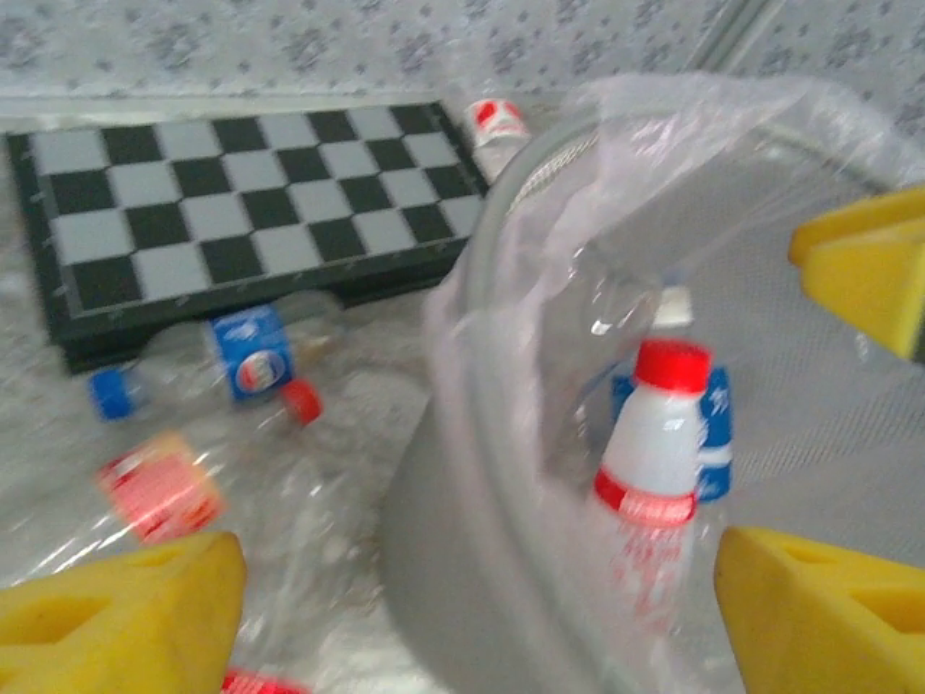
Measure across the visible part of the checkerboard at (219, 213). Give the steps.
True size ≈ 34.8 cm
Opposite edges: (33, 255), (471, 158)
Apparent size = sqrt((471 - 33)^2 + (255 - 158)^2) = 449 px
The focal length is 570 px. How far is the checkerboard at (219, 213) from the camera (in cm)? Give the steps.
Distance from the camera = focal length * true size / apparent size = 570 * 34.8 / 449 = 44.2 cm
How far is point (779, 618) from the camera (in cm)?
7.4
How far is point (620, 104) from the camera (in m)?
0.21
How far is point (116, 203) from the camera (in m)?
0.40
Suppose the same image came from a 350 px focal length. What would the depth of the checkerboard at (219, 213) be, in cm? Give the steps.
Distance from the camera = focal length * true size / apparent size = 350 * 34.8 / 449 = 27.1 cm
